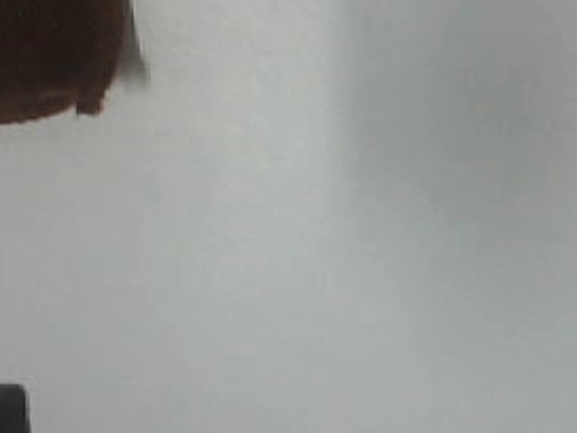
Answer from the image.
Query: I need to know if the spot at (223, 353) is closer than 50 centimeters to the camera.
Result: yes
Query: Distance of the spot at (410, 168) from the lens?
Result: 19.7 centimeters
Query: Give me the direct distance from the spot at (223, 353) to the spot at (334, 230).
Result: 3.6 centimeters
